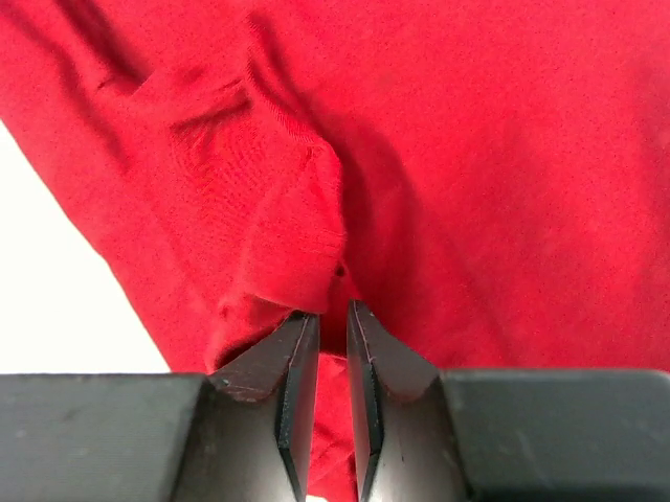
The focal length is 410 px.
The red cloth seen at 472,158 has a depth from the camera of 144 mm.
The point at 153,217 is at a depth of 186 mm.
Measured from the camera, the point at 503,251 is 153 mm away.
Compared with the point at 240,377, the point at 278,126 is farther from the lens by 74 mm.
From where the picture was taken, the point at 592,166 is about 139 mm away.
